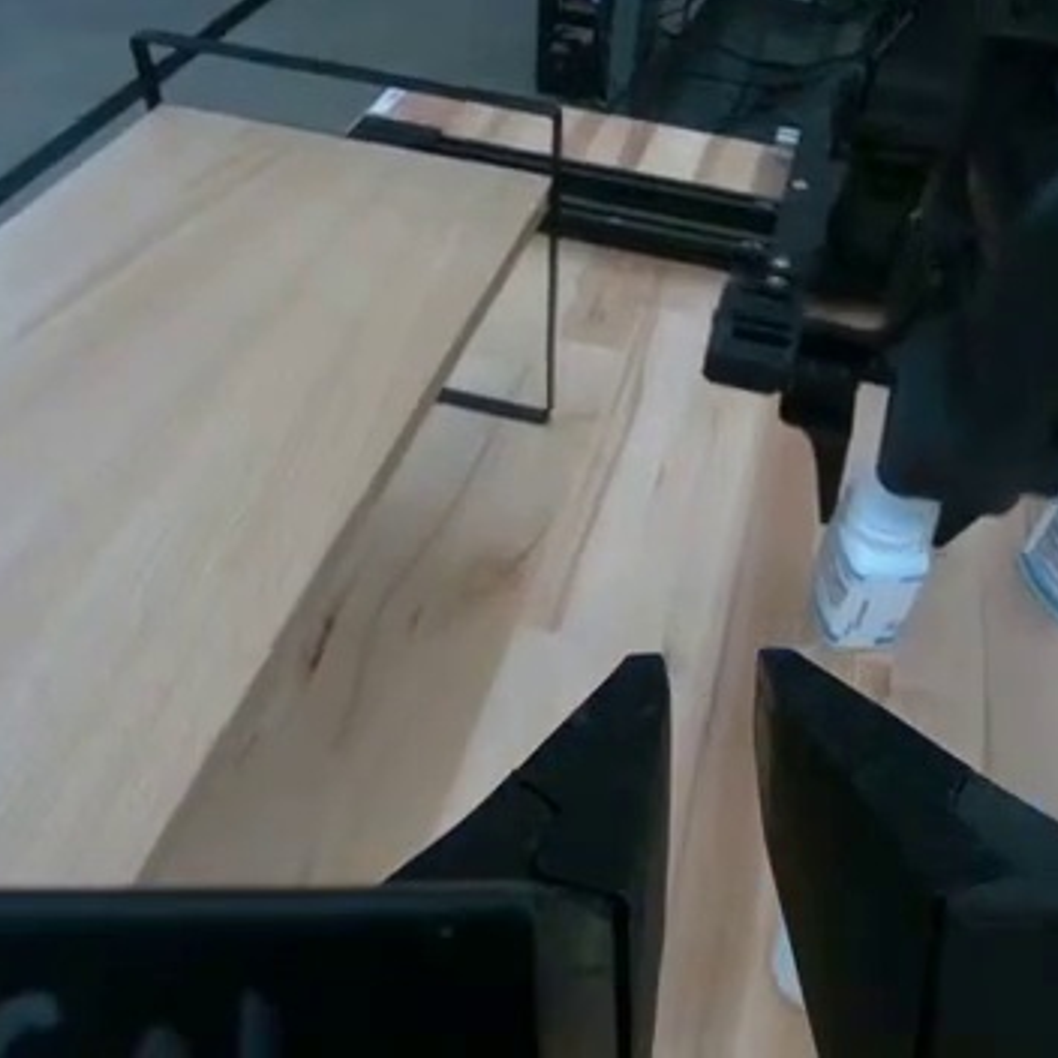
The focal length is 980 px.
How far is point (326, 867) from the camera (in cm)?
37.4
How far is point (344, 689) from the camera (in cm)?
42.8
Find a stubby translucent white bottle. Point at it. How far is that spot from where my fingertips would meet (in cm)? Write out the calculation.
Where the fingertips would meet: at (709, 697), depth ≈ 11.0 cm
Stubby translucent white bottle: at (873, 557), depth ≈ 41.6 cm
Forward = object depth - fingertip depth = 41.6 - 11.0 = 30.6 cm
Right of the fingertips ≈ 9.8 cm
Down from the fingertips ≈ -0.6 cm
Total distance = √(forward² + right² + down²) = √(30.6² + 9.8² + (-0.6)²) = 32.1 cm
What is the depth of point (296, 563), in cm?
28.6
